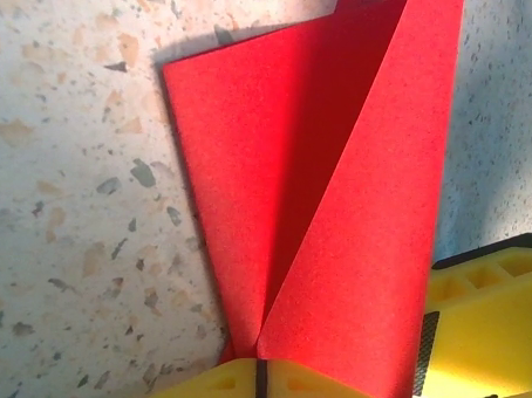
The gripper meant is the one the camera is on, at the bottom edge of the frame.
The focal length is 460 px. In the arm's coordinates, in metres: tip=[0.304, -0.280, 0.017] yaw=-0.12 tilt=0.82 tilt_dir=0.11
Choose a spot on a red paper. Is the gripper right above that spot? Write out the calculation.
Red paper: pixel (312, 123)
Where the gripper would land: (239, 369)
Gap right in the image ≈ 0.013 m
Gap up in the image ≈ 0.052 m
Image right, in the arm's axes = (cos(yaw), sin(yaw)) = (cos(-0.12), sin(-0.12)) = (0.993, -0.120)
Image up, in the arm's axes = (-sin(yaw), cos(yaw)) = (0.120, 0.993)
Move = gap right × image right + gap up × image up = 0.013 × (0.993, -0.120) + 0.052 × (0.120, 0.993) = (0.019, 0.050) m
Goal = tip + move = (0.304, -0.280) + (0.019, 0.050) = (0.323, -0.230) m
Distance to move = √(0.019² + 0.050²) = 0.053 m
Lined up (within 0.02 m)? 0.053 ≥ 0.02, so no
